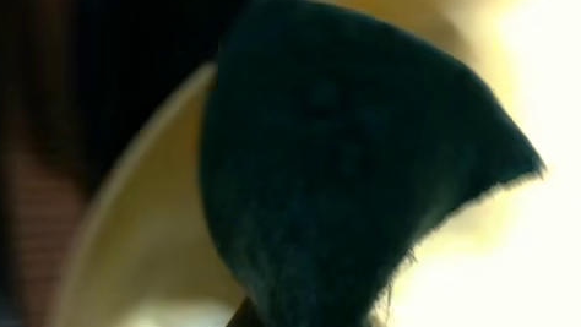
camera to pixel [46, 284] distance pls
In meters, please. Answer: 0.112 m
Compute the depth of pixel [42, 56] in camera coordinates. In meters, please. Answer: 0.096 m
How far back from the lens is pixel [33, 323] in meters? Answer: 0.115 m
Next, the distance between pixel [71, 178] and pixel [276, 313]. In meters, please. Answer: 0.071 m
Distance of pixel [46, 284] relative to pixel [409, 323] in meters? Answer: 0.103 m
Where along the depth axis is pixel [409, 323], counting from the camera in meters? Answer: 0.115 m
What depth does the camera see pixel [276, 313] at in meters? Answer: 0.065 m
